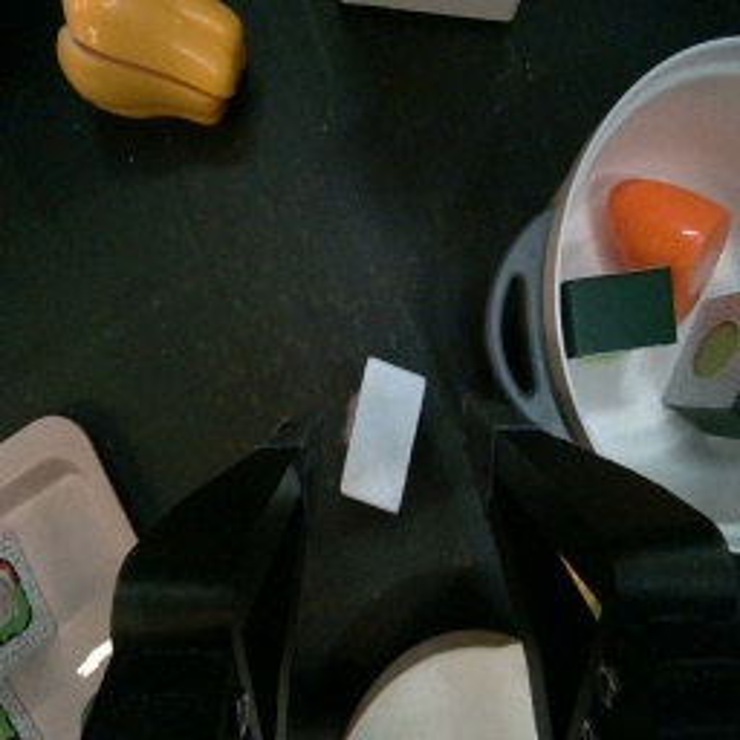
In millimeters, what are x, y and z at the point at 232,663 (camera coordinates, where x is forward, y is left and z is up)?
(70, 22, -35)

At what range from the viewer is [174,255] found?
0.641ft

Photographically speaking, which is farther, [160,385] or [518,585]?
[160,385]

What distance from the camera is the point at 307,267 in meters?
0.193

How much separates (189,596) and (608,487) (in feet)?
0.250

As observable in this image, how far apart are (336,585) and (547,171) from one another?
6.28 inches

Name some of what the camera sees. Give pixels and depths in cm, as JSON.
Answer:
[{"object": "white bowl", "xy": [625, 411], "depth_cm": 19.0}, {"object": "white plate", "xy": [435, 689], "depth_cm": 16.2}]

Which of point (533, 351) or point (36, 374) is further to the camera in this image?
point (36, 374)

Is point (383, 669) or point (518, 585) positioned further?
point (383, 669)

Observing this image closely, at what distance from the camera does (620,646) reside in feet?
0.232

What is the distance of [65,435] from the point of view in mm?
186

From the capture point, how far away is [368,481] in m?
0.157

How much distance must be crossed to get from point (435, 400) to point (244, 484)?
10.9 centimetres

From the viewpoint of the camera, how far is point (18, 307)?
7.73 inches

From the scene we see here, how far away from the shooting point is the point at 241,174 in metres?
0.195

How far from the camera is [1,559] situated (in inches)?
7.41

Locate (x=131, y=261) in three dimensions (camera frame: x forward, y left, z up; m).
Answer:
(0.196, 0.104, 0.035)

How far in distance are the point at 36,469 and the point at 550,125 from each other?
243 millimetres
